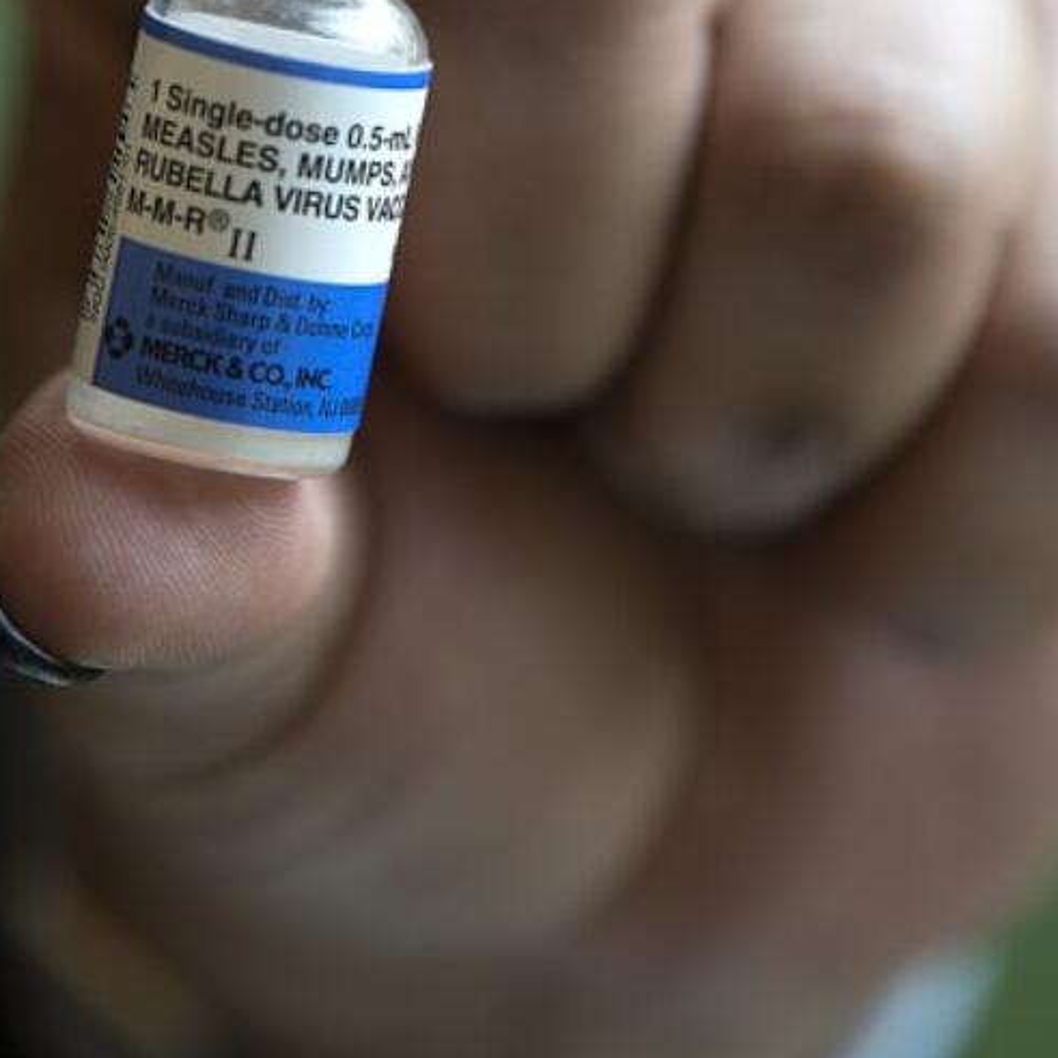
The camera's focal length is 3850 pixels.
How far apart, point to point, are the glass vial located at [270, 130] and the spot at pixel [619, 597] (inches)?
about 3.8 inches

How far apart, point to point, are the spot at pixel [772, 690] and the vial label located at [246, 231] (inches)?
about 4.1 inches

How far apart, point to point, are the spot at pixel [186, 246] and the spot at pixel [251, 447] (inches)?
about 0.5 inches

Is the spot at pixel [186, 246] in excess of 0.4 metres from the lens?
no

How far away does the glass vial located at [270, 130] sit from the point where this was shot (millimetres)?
about 217 millimetres

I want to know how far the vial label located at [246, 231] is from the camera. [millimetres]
about 219 millimetres

